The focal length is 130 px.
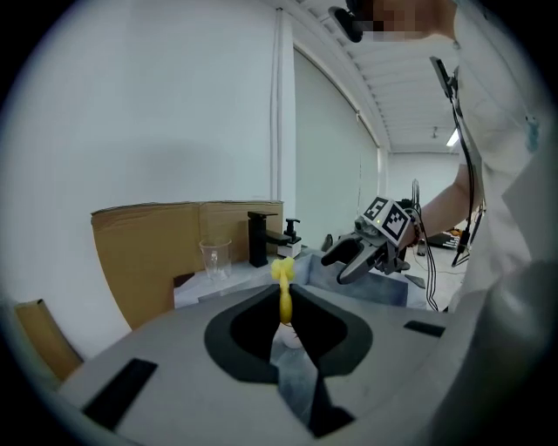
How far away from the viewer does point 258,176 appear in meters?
0.49

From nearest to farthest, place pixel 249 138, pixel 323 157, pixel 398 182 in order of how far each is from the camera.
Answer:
pixel 249 138, pixel 323 157, pixel 398 182

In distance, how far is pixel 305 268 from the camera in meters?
0.48

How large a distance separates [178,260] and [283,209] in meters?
0.42

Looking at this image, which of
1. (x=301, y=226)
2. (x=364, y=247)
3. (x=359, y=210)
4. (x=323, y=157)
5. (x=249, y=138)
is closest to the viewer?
(x=364, y=247)

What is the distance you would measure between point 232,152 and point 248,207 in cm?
19.9

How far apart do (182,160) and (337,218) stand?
1.47 metres

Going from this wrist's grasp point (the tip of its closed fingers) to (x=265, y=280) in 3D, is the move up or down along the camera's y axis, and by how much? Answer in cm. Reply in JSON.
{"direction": "down", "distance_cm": 12.0}

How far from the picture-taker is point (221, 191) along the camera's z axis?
0.40m

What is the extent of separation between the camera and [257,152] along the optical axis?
0.47 metres

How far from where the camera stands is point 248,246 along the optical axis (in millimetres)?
441

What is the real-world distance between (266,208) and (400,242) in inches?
16.10

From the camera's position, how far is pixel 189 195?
0.33 meters

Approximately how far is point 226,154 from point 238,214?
0.681 ft

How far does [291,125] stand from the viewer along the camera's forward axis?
1.753ft

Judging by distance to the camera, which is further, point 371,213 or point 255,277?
point 255,277

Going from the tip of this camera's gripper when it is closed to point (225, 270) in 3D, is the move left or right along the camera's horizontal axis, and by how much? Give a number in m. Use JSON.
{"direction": "left", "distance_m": 0.155}

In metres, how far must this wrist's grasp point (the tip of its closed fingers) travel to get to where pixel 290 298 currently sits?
0.02

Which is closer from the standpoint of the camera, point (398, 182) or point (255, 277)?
point (255, 277)

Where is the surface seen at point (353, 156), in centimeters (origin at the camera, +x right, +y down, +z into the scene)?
(103.5, -92.6, 162.4)

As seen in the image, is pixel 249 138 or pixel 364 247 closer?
pixel 364 247

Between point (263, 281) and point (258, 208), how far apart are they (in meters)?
0.24

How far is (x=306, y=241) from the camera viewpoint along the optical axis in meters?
1.09

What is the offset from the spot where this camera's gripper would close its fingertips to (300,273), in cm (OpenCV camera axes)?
(6.4, 14.2, 35.2)

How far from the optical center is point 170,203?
0.936 feet

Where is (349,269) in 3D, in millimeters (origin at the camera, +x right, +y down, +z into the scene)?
(124, 88, 215)

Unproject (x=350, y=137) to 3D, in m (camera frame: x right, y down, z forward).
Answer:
(0.987, -1.186, 1.540)
